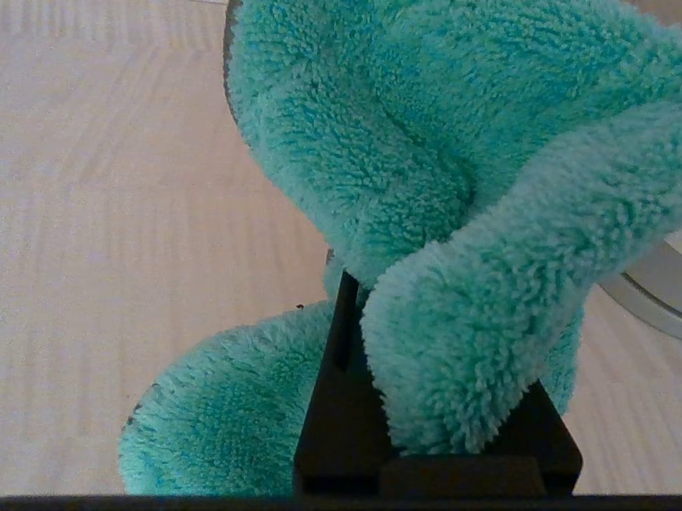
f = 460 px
(1) Kindly provide the distance between the spot at 653,179 and the spot at 615,229. Measure in cm. Round it. Answer in JSON.
Solution: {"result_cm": 1}
(2) Judging by depth only, is the spot at 341,453 nearer to the viewer than the spot at 96,460? Answer in JSON.
Solution: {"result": true}
(3) Length of the straight line joining the spot at 341,453 and the spot at 529,220? Measure in cm. Round it. Answer in JSON.
Solution: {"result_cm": 5}
